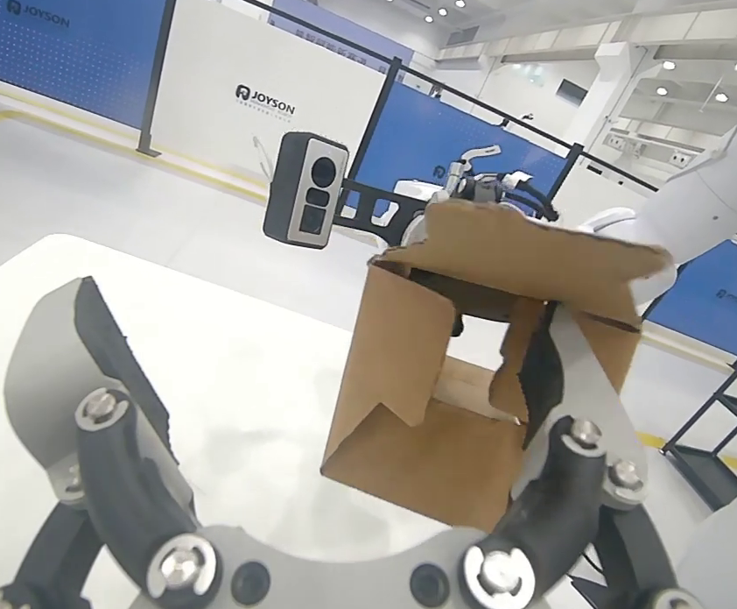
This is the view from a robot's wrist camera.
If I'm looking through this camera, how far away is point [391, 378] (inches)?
5.3 inches or so.

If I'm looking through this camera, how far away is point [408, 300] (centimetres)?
It's 12.8 centimetres away.

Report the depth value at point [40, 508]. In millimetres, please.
Depth: 283 millimetres.

